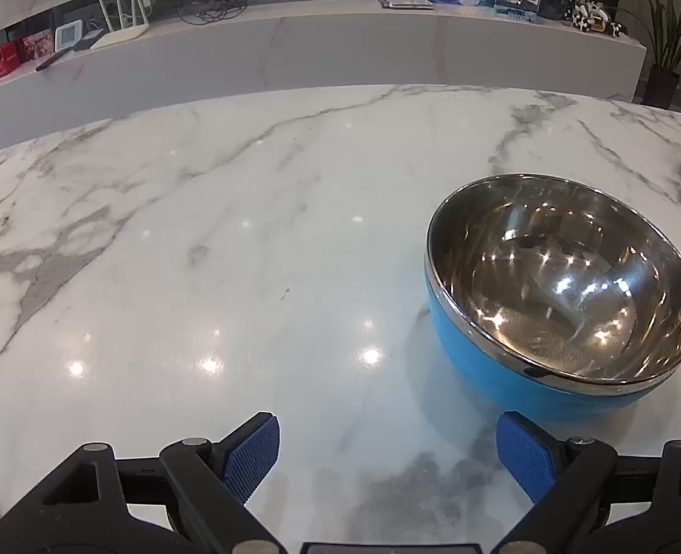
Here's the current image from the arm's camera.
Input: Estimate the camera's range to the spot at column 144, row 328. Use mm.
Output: 250 mm.
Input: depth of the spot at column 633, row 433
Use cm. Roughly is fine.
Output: 19 cm.
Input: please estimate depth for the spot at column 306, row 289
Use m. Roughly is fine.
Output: 0.27 m.
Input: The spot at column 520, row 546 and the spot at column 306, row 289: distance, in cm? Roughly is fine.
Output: 22 cm.
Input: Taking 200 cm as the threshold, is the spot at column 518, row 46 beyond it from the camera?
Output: No.
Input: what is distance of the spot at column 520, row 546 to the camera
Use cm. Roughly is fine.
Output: 6 cm.
